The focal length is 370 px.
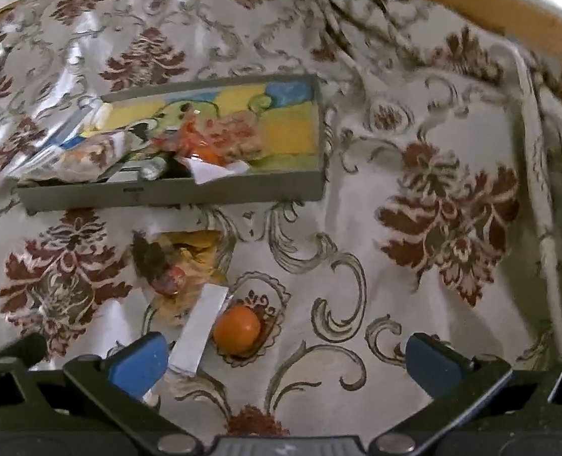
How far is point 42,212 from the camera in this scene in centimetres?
37.7

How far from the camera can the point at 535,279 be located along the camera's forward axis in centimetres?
26.4

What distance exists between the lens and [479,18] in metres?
0.46

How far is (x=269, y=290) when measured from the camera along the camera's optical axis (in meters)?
0.29

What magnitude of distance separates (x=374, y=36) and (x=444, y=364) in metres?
0.63

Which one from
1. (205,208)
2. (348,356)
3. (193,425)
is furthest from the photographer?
(205,208)

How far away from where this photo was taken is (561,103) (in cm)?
25.5

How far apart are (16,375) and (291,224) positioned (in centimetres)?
28.9

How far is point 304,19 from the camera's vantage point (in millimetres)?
687

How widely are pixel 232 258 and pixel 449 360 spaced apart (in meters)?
0.25

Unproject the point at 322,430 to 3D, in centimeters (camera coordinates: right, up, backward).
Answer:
(2.5, -12.3, -20.3)

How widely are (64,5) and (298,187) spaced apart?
776 mm

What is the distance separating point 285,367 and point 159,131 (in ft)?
1.23

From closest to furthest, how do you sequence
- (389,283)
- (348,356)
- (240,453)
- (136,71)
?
(240,453) → (348,356) → (389,283) → (136,71)

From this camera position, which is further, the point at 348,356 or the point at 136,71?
the point at 136,71

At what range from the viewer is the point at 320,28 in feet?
2.22

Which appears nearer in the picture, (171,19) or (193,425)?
(193,425)

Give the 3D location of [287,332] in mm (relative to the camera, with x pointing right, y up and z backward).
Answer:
(5, -71, -249)

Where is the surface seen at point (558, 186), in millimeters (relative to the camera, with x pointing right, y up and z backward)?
(235, 39, -252)

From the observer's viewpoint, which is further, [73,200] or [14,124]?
[14,124]

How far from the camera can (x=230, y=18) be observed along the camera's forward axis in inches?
25.92

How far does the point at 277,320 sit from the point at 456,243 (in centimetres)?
15.5

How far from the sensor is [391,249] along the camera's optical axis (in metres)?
0.30
